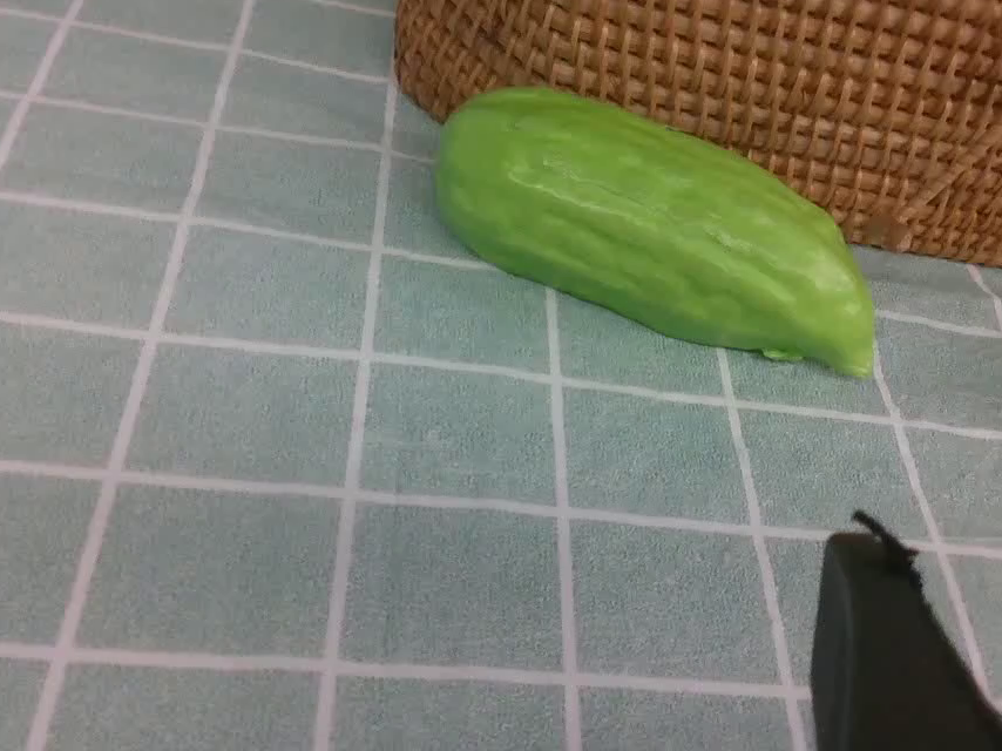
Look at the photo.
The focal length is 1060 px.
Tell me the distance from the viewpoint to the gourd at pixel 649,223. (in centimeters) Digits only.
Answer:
27.5
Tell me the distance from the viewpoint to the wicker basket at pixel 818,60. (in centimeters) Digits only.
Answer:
27.9
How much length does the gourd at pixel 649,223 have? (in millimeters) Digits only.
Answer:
127
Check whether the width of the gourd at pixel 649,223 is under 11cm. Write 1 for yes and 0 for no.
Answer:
1
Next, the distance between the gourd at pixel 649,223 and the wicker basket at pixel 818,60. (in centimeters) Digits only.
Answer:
6.2
